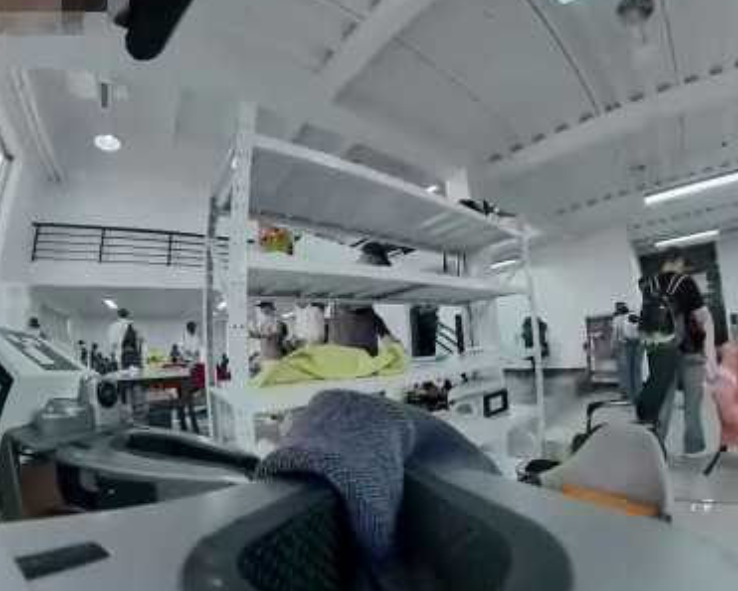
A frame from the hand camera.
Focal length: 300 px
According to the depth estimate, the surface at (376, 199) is 1.49 metres from the camera.
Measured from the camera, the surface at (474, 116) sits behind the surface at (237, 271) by 1.45 metres.
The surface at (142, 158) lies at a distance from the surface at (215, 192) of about 6.28 metres.
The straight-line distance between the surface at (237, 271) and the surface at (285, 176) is 0.56 metres.
